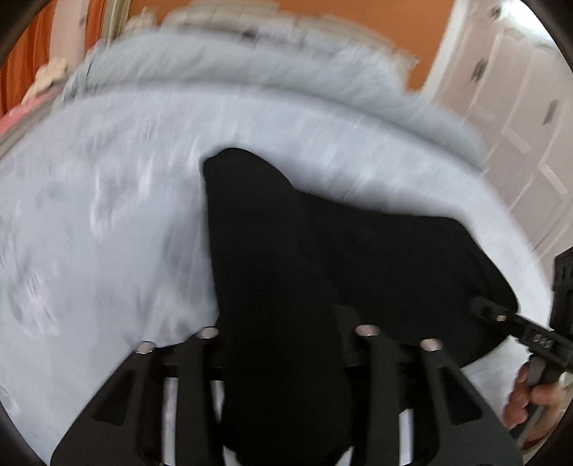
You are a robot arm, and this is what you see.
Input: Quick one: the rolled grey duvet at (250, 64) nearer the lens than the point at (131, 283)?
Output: No.
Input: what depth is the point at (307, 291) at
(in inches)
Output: 3.8
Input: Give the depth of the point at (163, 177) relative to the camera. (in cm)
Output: 21.5
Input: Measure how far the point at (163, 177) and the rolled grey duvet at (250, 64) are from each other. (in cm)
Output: 51.7
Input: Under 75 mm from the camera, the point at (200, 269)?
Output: No.
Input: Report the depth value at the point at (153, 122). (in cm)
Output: 30.1
